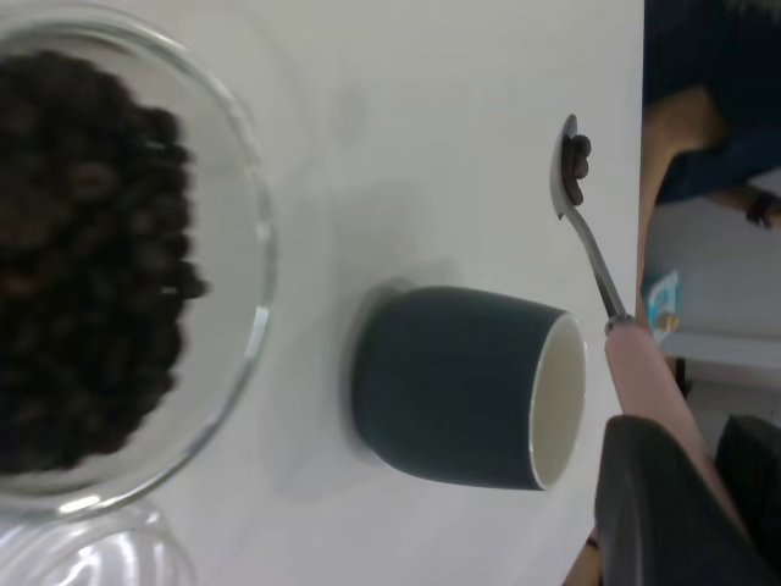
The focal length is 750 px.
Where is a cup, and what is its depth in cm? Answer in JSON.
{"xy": [470, 377], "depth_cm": 31.6}
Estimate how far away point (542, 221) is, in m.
0.574
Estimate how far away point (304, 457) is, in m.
0.328
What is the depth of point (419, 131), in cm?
39.9
